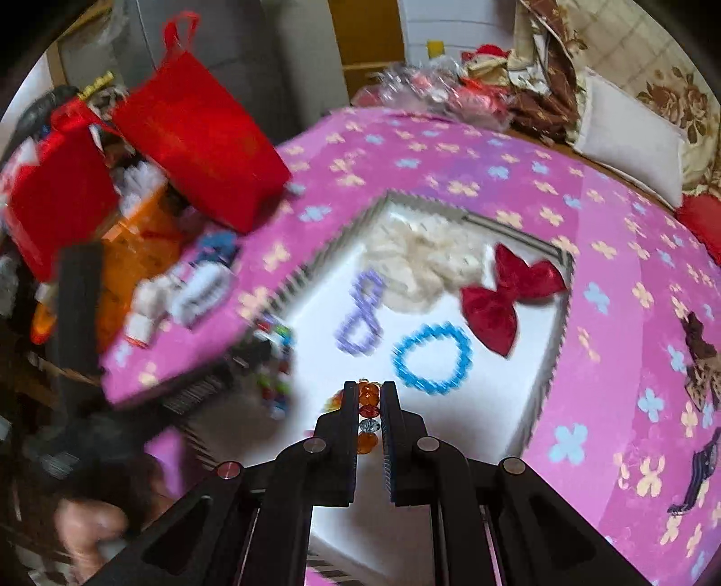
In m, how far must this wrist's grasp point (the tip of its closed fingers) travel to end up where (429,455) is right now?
0.06

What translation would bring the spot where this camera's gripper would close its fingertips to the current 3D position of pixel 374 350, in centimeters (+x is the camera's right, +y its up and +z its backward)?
(0.8, 1.1, -9.7)

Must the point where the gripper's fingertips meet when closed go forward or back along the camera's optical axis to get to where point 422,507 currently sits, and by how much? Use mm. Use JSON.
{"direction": "forward", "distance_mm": 24}

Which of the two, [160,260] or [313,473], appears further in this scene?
[160,260]

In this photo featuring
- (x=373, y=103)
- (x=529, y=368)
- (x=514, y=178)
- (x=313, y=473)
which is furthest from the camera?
(x=373, y=103)

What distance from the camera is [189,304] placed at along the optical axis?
25.9 centimetres

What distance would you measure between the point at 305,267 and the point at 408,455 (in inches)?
8.05

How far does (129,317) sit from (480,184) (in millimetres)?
535

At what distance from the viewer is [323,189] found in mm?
394

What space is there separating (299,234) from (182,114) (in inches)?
8.59

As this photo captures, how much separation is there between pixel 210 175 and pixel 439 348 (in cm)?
30.6

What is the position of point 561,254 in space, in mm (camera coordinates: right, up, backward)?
(198, 65, -220)

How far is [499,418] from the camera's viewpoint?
0.588 ft

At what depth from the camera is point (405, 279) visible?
241 mm

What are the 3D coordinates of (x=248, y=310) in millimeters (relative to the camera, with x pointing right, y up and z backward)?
(-121, 10, -275)

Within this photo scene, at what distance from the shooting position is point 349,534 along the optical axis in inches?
5.85

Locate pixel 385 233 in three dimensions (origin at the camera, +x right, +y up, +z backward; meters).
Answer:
(0.021, 0.081, -0.253)

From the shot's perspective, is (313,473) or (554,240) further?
(554,240)

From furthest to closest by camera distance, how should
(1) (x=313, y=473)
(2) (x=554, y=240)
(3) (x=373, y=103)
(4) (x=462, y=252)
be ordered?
(3) (x=373, y=103) → (2) (x=554, y=240) → (4) (x=462, y=252) → (1) (x=313, y=473)

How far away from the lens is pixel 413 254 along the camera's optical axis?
0.797 feet

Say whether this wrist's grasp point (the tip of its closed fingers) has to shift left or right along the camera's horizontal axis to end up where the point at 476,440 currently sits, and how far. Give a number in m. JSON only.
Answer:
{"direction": "right", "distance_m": 0.080}

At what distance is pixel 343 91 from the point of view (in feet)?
3.39

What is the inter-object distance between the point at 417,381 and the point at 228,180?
0.30 metres

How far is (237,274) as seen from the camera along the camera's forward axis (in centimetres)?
31.0

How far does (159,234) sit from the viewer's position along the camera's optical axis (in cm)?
30.3

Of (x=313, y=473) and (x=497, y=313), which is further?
(x=497, y=313)

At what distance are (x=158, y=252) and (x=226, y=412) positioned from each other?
0.28 meters
